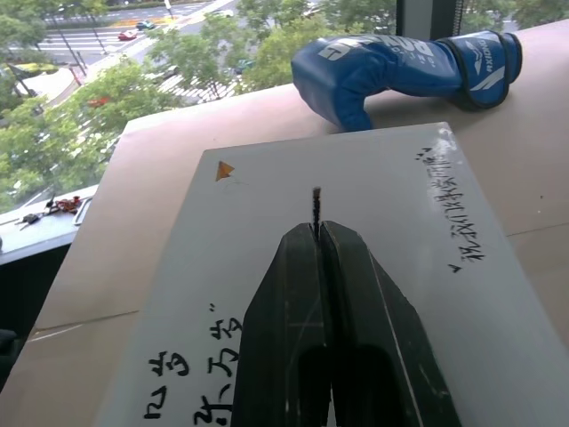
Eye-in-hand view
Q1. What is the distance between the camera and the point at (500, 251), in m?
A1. 0.103 m

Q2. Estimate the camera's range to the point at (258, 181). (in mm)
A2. 147 mm

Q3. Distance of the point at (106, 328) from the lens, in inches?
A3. 10.7 in

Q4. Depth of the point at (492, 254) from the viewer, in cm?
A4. 10.3 cm

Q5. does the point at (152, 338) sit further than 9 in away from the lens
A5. No

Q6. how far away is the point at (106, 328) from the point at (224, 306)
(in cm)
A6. 21.8 cm

